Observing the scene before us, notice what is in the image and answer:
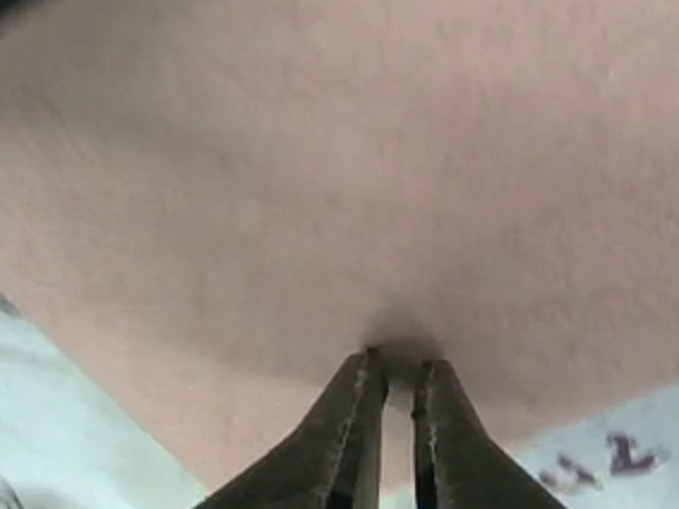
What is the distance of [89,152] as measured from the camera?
13.9 cm

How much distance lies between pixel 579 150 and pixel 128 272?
0.072 metres

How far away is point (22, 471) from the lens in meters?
0.182

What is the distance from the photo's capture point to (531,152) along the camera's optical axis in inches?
4.86

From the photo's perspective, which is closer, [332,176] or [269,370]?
[332,176]

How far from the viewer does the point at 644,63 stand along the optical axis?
0.114 metres

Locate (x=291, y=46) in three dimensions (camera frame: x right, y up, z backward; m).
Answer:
(-0.006, 0.027, -0.123)

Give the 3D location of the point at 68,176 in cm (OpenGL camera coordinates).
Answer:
(-3.9, 1.1, -14.2)

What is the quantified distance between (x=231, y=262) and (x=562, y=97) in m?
0.056

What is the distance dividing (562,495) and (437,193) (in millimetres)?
64

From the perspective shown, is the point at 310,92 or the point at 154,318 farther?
the point at 154,318

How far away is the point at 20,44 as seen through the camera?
13.1cm

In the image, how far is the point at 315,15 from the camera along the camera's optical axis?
12.0 cm

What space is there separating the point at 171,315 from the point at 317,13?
5.8cm

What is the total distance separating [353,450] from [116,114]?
0.058 m

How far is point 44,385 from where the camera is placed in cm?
16.9

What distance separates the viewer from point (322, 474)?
0.098 m

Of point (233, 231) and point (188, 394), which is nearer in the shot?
point (233, 231)

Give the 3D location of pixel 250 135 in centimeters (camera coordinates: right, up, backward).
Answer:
(-1.2, 1.6, -13.2)

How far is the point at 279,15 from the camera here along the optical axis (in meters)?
0.121
